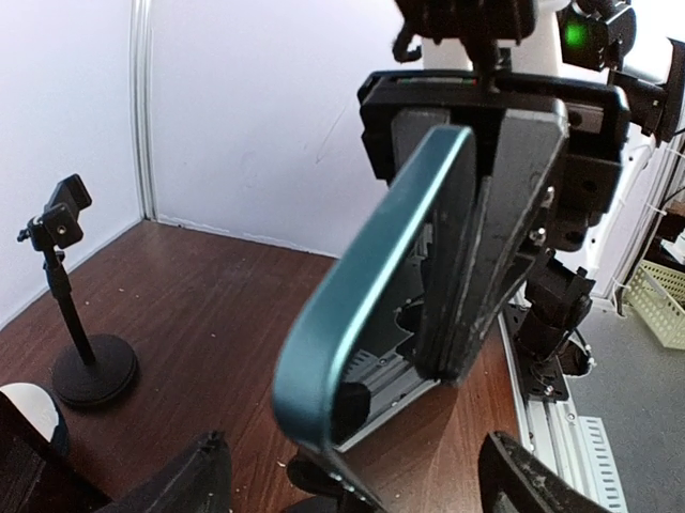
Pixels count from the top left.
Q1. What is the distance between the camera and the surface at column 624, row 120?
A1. About 8.8 centimeters.

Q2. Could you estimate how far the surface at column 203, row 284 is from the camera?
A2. About 51.7 centimeters.

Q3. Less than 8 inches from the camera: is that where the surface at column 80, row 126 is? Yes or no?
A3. No.

